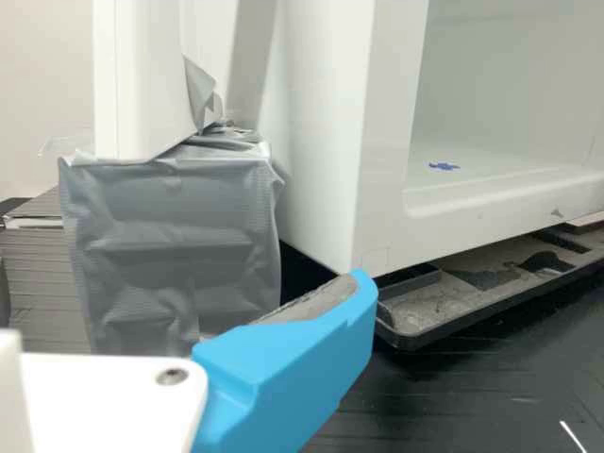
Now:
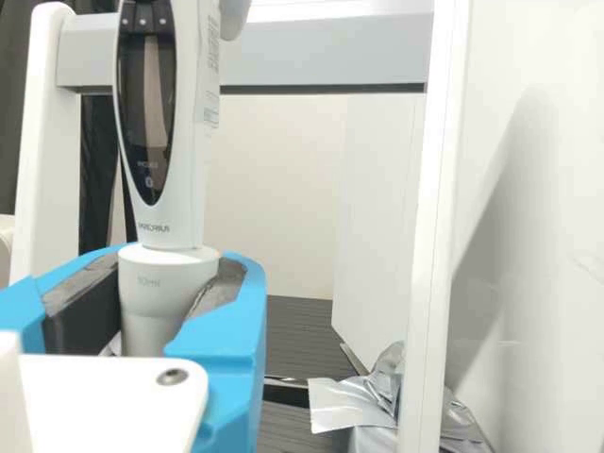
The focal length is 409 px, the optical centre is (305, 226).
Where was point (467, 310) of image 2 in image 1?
[253, 23]
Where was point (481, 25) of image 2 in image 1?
out of view
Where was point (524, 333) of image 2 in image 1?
[296, 0]
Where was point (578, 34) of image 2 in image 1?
out of view
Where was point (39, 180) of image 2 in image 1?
out of view
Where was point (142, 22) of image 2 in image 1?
out of view
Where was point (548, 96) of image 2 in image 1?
out of view
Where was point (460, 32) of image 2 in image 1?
out of view
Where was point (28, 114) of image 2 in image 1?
out of view
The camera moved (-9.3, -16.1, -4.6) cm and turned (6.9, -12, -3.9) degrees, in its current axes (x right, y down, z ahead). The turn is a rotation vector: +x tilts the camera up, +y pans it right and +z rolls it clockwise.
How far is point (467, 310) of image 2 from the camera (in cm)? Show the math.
In image 1: (253, 23)
Lens distortion: small
Corrected for the turn = (253, 23) rotated by (-6.9, 12, 3.9) degrees = (351, 81)
Disparity in y = 81 − 310 = -229 px
Pixels from centre = 81 − 226 = -145 px
Depth = (focal length × move down − pixels from centre × move ahead) ÷ disparity = (409 × (-16.1) − (-145) × (-4.6)) ÷ (-229) = (-6584.9 − 667) ÷ (-229) = -7251.9 ÷ (-229) = 31.7 cm
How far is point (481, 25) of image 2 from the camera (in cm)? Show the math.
In image 1: out of view, so can't triangulate
Depth by eye ≈ 29.5 cm
